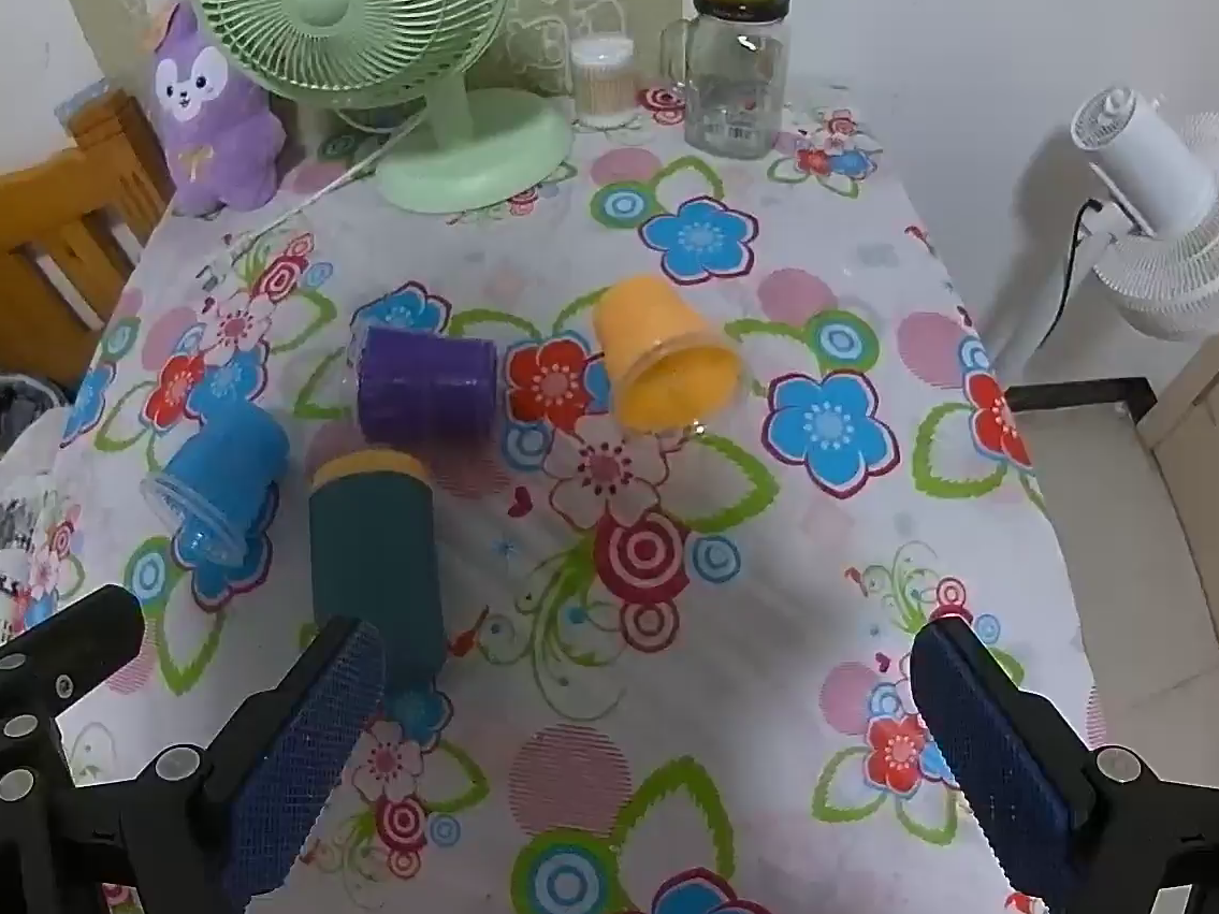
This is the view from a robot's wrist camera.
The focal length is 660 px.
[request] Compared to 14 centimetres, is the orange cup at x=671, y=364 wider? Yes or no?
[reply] No
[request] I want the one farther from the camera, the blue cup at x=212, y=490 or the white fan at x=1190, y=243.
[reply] white fan
